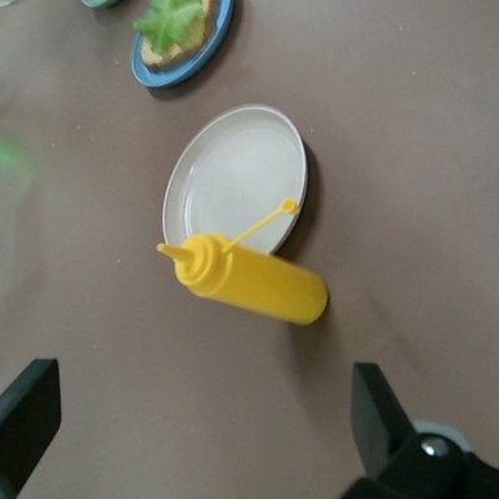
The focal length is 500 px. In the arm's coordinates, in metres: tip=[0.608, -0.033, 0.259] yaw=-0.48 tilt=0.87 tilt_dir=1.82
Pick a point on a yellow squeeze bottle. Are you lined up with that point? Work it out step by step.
Yellow squeeze bottle: at (221, 270)
Where the gripper would land if lowered vertically: (458, 412)
Error right in the picture ≈ -0.098 m
Error up in the picture ≈ 0.090 m
Picture right, in the arm's axes = (cos(yaw), sin(yaw)) = (cos(-0.48), sin(-0.48)) = (0.887, -0.462)
Picture up, in the arm's axes = (-sin(yaw), cos(yaw)) = (0.462, 0.887)
Move = error right × picture right + error up × picture up = -0.098 × (0.887, -0.462) + 0.090 × (0.462, 0.887) = (-0.045, 0.125) m
Target = tip + move = (0.608, -0.033) + (-0.045, 0.125) = (0.563, 0.092) m
Distance to move = √((-0.045)² + 0.125²) = 0.133 m
Lined up (within 0.02 m)? 0.133 ≥ 0.02, so no
